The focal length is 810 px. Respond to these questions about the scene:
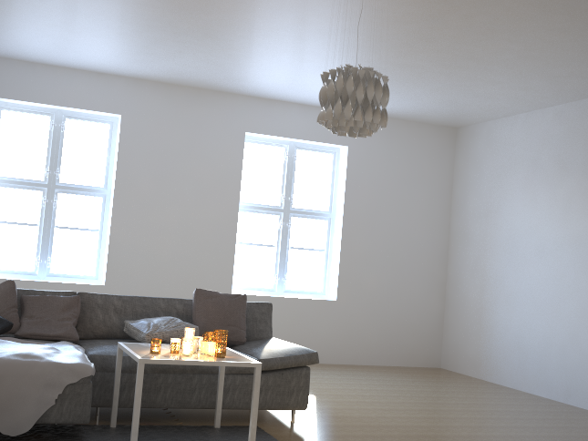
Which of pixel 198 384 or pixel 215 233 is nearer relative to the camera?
pixel 198 384

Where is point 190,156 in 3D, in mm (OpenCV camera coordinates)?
(-1073, -664, 8327)

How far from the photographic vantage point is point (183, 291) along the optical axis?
8.28 metres

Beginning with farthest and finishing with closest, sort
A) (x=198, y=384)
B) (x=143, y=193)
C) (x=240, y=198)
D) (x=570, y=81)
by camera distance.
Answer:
(x=240, y=198) > (x=143, y=193) > (x=570, y=81) > (x=198, y=384)

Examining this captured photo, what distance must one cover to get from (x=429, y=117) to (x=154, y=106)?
3.03 meters

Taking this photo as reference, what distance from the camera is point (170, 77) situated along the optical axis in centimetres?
798

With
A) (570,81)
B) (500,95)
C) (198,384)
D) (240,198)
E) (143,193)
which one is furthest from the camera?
(240,198)

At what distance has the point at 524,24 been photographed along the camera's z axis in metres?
5.42

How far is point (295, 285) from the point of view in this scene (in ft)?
29.5

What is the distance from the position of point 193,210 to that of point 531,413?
381cm

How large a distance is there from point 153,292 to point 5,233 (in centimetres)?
155

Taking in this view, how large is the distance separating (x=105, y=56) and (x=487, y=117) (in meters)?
4.07

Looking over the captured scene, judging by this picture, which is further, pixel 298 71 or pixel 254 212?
pixel 254 212

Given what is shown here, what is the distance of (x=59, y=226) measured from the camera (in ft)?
26.5

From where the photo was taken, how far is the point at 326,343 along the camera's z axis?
884cm

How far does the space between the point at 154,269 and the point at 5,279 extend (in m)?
1.43

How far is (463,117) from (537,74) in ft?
6.78

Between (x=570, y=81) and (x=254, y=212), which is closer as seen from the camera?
(x=570, y=81)

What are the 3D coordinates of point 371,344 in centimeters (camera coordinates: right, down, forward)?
(86, 138, 903)

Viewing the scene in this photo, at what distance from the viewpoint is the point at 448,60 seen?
6499 mm

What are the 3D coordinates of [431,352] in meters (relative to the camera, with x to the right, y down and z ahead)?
(1.58, 1.51, 9.30)

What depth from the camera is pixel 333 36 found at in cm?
609

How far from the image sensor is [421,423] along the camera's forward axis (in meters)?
5.81
